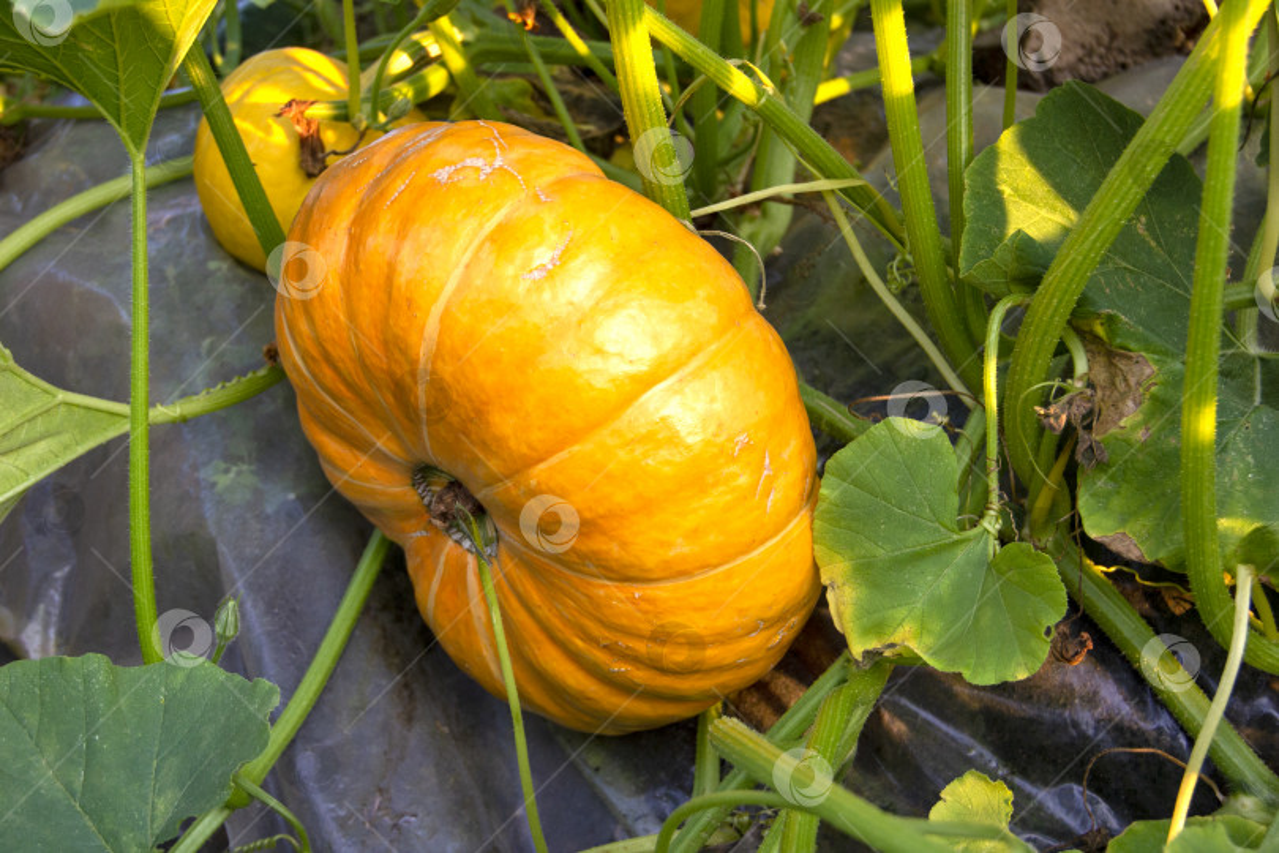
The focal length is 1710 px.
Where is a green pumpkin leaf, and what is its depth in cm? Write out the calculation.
Location: (1055, 202)
Edges: (998, 142), (1185, 307)
Span in pixels = sqrt((1185 - 998)^2 + (307 - 142)^2) = 249 px
Actual span: about 12.8 cm
Depth = focal length * actual span / span in pixels = 1710 * 12.8 / 249 = 87.9 cm
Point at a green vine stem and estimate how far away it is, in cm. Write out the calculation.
Location: (139, 430)
Edges: (139, 155), (144, 662)
Span in pixels = sqrt((144 - 139)^2 + (662 - 155)^2) = 507 px
Actual span: about 25.9 cm
Depth = focal length * actual span / span in pixels = 1710 * 25.9 / 507 = 87.4 cm
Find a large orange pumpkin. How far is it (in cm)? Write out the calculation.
Location: (556, 420)
Edges: (362, 150), (750, 681)
Span in pixels = sqrt((750 - 362)^2 + (681 - 150)^2) = 658 px
Actual span: about 33.2 cm
Depth = focal length * actual span / span in pixels = 1710 * 33.2 / 658 = 86.3 cm
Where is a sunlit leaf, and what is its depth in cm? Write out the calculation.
Location: (927, 563)
Edges: (832, 458), (1028, 673)
Span in pixels = sqrt((1028 - 832)^2 + (673 - 458)^2) = 291 px
Actual span: about 14.2 cm
Depth = focal length * actual span / span in pixels = 1710 * 14.2 / 291 = 83.4 cm
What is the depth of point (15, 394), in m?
0.946
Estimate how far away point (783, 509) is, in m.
0.867
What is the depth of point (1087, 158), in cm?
88.7
